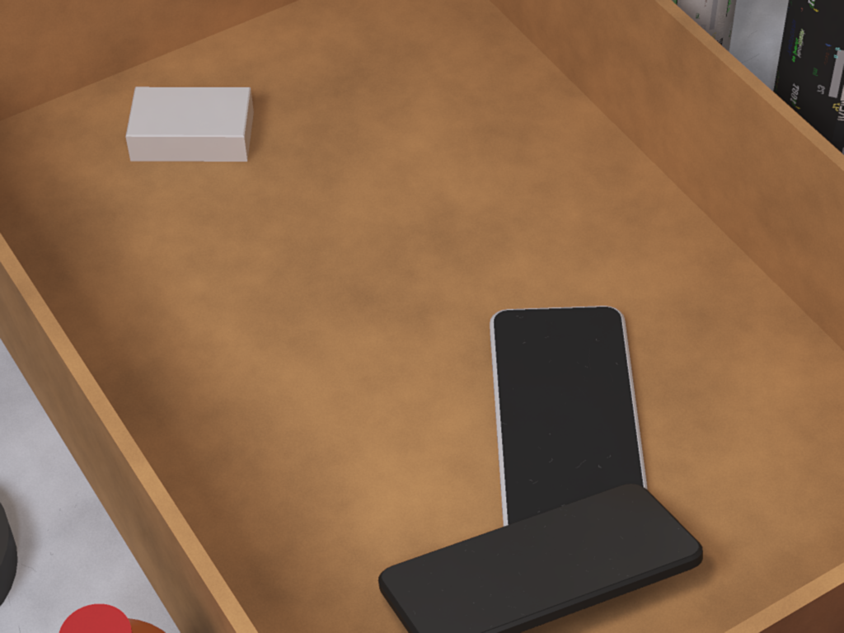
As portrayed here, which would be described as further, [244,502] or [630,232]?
[630,232]

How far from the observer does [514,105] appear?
114.3 centimetres

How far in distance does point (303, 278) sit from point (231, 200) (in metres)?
0.079

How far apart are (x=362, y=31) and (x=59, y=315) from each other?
0.967ft

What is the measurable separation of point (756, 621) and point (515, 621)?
5.12 inches

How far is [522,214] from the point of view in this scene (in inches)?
42.56

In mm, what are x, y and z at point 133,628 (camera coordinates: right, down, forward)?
(-123, 133, 775)

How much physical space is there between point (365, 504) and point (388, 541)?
0.085ft

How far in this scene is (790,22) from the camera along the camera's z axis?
1.064m

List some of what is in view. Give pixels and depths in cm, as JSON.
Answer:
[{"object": "box", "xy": [190, 124], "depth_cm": 110.5}]

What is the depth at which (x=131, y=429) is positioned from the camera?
38.68 inches

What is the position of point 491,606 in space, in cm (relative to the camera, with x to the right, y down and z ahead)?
(3.3, 13.7, 86.0)

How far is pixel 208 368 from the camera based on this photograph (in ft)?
3.312

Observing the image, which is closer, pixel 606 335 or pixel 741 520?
pixel 741 520

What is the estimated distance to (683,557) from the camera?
876 mm

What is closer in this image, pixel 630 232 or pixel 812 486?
pixel 812 486

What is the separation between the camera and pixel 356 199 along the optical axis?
1.092 metres

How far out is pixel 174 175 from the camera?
1.108 meters
